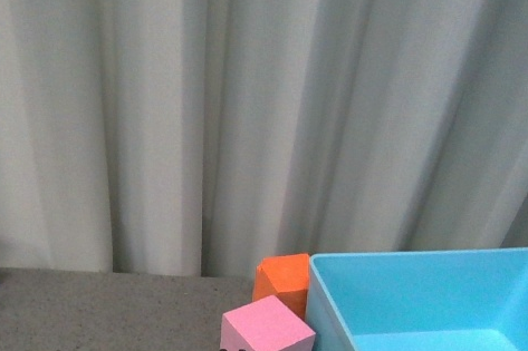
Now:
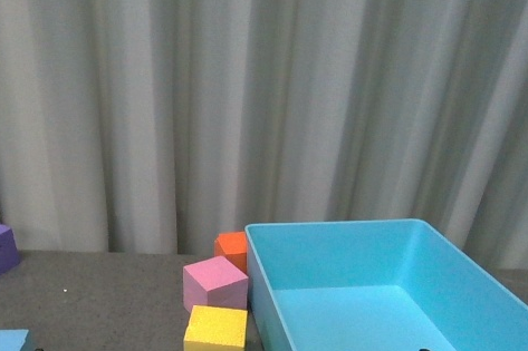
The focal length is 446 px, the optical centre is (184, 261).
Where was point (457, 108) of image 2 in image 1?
out of view
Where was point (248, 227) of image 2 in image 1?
[313, 258]
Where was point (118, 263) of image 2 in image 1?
[127, 290]
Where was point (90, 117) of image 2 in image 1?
[91, 97]
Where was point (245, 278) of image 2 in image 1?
[311, 333]
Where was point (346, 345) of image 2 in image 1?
out of view
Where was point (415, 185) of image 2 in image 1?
[519, 195]
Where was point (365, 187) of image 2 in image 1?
[444, 194]
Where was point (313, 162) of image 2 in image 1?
[386, 162]
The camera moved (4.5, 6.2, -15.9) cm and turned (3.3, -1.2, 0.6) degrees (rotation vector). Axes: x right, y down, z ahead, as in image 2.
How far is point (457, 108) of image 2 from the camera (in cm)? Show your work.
Same point in image 1: out of view, so can't triangulate
Depth by eye ≈ 61.3 cm
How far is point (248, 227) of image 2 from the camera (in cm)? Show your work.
Same point in image 1: (313, 258)
Lens distortion: small
Corrected for the turn = (313, 258) rotated by (-3.3, 1.2, -0.6) degrees = (323, 282)
Shift in x = 323 - 248 = 75 px
Pixels from centre = 323 - 184 = 139 px
Depth = (focal length × move right - pixels from centre × move ahead) / shift = (446 × 4.5 - 139 × (-15.9)) / 75 = (2007 - (-2210.1)) / 75 = 4217.1 / 75 = 56.2 cm
